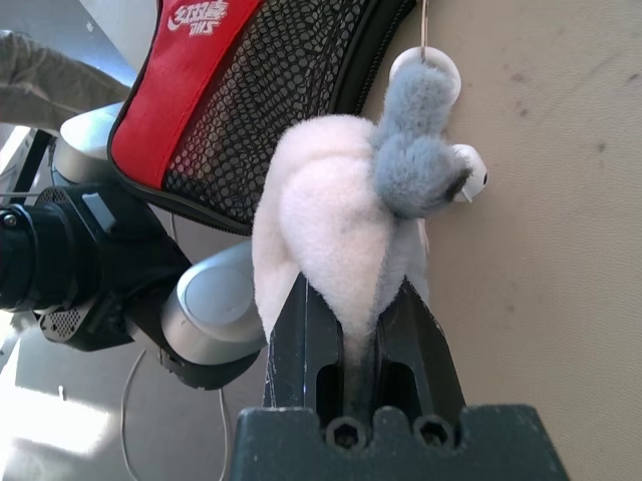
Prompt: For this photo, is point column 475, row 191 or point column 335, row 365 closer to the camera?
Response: point column 335, row 365

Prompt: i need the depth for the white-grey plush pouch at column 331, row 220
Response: 9.7 cm

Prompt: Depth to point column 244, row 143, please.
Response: 16.9 cm

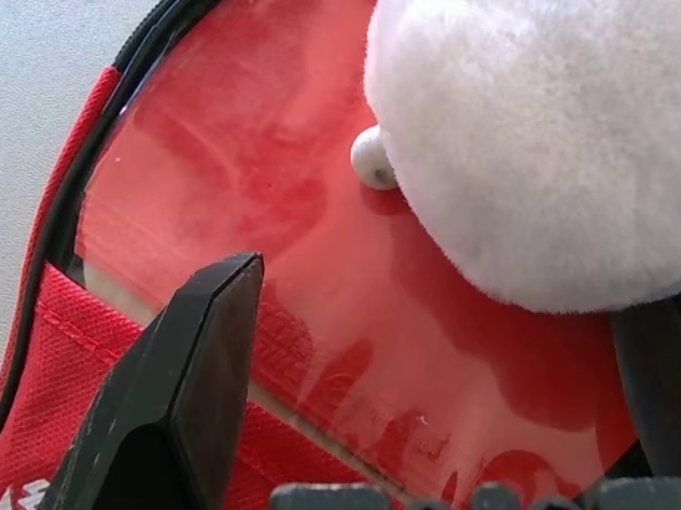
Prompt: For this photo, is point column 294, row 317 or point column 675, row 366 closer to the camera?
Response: point column 675, row 366

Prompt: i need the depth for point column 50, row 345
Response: 14.5 cm

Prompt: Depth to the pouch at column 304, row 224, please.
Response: 14.8 cm

